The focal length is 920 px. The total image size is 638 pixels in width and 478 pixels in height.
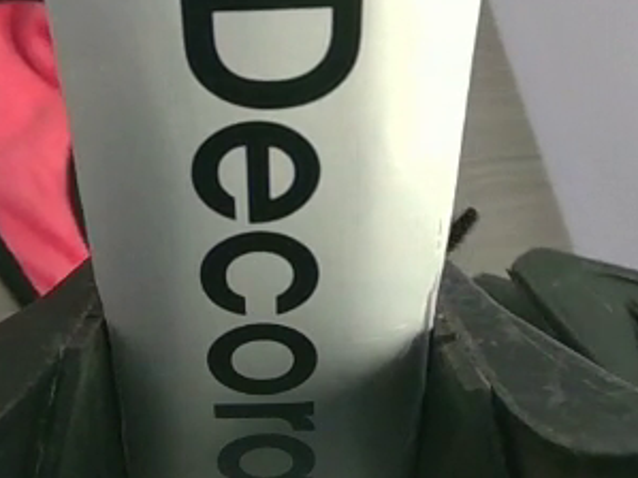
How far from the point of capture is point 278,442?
0.349 feet

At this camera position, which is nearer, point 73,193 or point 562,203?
point 73,193

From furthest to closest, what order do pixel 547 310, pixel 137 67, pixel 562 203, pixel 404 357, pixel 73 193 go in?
pixel 562 203 → pixel 73 193 → pixel 547 310 → pixel 404 357 → pixel 137 67

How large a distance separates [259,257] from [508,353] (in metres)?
0.03

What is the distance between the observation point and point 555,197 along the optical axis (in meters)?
0.80

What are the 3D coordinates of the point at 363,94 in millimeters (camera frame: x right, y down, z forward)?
(4, -12, 77)

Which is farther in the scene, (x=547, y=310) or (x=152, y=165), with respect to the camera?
(x=547, y=310)

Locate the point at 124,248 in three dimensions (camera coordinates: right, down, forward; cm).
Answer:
(-1.9, 0.1, 9.0)

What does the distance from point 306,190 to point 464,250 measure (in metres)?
0.59

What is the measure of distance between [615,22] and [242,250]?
0.74m

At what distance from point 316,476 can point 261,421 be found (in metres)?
0.01

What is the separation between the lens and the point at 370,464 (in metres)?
0.11

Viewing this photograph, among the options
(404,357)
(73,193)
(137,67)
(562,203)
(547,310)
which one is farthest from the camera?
(562,203)

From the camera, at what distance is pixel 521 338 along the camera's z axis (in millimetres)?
101

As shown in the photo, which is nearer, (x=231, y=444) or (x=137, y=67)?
(x=137, y=67)

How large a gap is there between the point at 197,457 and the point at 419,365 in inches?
1.09

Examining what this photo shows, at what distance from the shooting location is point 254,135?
0.08 metres

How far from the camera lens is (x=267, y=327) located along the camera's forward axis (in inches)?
3.73

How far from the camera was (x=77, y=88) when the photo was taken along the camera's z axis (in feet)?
0.26

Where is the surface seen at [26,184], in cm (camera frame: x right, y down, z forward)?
(-13.5, -2.5, 42.0)

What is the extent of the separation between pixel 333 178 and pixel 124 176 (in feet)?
0.06

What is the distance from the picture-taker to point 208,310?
9.3 cm

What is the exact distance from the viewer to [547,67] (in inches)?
31.67
